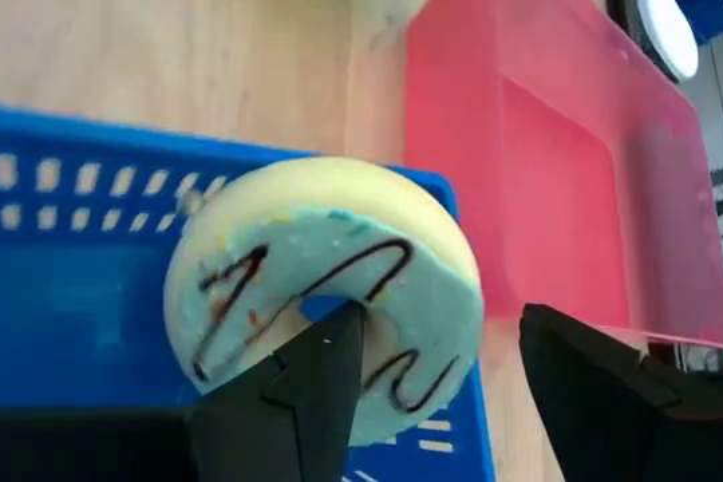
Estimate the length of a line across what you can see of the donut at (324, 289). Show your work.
Real span: about 7.6 cm
Edges: (179, 239), (478, 346)
Span in pixels = sqrt((478 - 179)^2 + (346 - 239)^2) = 318 px
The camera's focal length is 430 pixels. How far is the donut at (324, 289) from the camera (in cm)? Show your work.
Distance = focal length * real span / span in pixels = 430 * 7.6 / 318 = 10.3 cm
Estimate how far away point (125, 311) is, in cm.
13.2
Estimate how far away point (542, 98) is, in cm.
32.4
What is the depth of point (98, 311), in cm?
12.8
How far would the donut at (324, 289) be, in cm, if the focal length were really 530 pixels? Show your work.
Distance = focal length * real span / span in pixels = 530 * 7.6 / 318 = 12.7 cm
